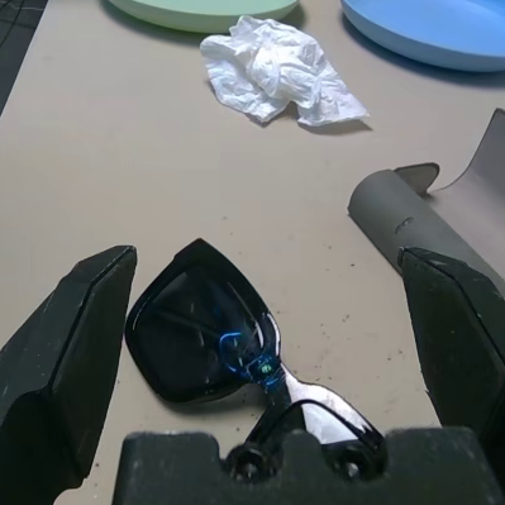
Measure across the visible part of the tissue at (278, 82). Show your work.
Actual size ≈ 7.0 cm
Endpoints: (239, 111), (322, 51)
Size in pixels = √((322 - 239)² + (111 - 51)²) = 102 px
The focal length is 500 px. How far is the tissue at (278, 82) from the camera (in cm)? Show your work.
Depth = focal length × actual size / size in pixels = 500 × 7.0 / 102 = 34.3 cm
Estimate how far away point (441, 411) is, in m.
0.097
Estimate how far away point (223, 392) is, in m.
0.175
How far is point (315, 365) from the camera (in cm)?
19.6
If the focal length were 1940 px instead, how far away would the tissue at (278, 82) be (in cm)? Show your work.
Depth = focal length × actual size / size in pixels = 1940 × 7.0 / 102 = 133.1 cm
